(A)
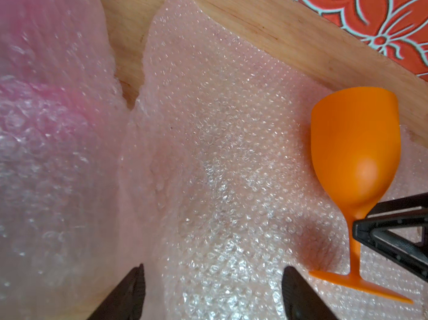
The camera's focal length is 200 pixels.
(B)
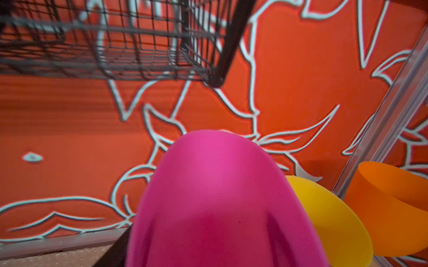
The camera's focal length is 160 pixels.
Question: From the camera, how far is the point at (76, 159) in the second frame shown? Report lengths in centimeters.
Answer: 22.1 cm

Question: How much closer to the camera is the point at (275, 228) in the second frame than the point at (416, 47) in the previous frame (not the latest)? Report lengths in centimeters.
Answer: 33.2 cm

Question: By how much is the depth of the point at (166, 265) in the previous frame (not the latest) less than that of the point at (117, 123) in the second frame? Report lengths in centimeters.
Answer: 5.5 cm

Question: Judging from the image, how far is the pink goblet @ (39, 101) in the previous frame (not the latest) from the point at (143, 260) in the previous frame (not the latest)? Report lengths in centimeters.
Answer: 11.6 cm

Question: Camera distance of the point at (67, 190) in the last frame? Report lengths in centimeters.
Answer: 23.8 cm

